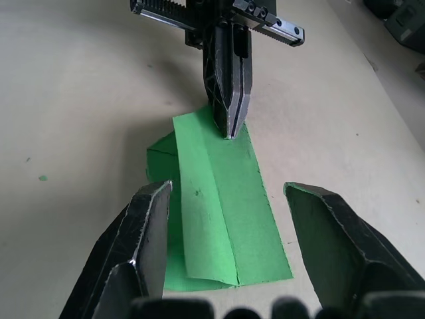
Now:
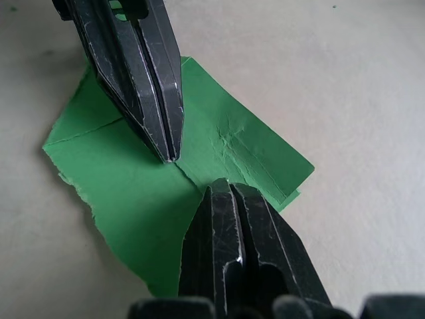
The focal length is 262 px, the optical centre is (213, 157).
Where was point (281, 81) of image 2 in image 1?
[315, 175]
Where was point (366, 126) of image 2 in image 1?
hidden
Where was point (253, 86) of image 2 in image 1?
[296, 172]
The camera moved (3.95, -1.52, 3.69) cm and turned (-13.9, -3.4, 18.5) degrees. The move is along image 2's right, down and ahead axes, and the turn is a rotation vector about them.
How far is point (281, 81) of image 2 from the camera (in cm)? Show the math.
In image 1: (315, 175)
Lens distortion: small
Corrected for the turn = (315, 175) rotated by (13.9, 3.4, -18.5) degrees = (326, 74)
Shift in x = 326 - 281 = 45 px
Pixels from centre = 326 - 213 = 113 px
Depth = (focal length × move right - pixels from centre × move ahead) / shift = (262 × 3.95 - 113 × 3.69) / 45 = (1034.9 - 416.97) / 45 = 617.93 / 45 = 13.7 cm
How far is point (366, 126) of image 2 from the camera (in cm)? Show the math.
In image 1: hidden, so can't triangulate
Depth ≈ 13.1 cm
